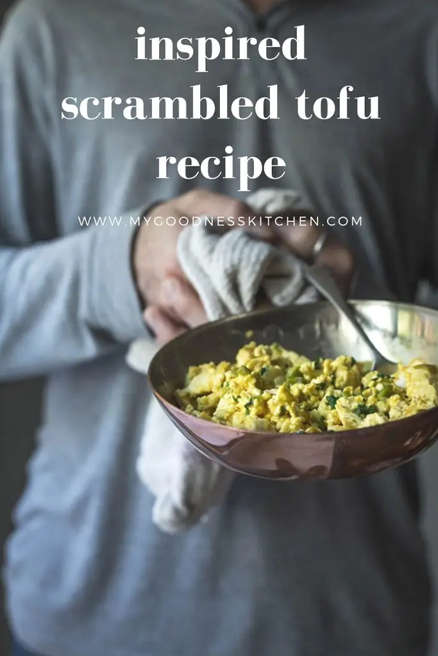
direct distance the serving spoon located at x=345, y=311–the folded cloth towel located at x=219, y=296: 0.12m
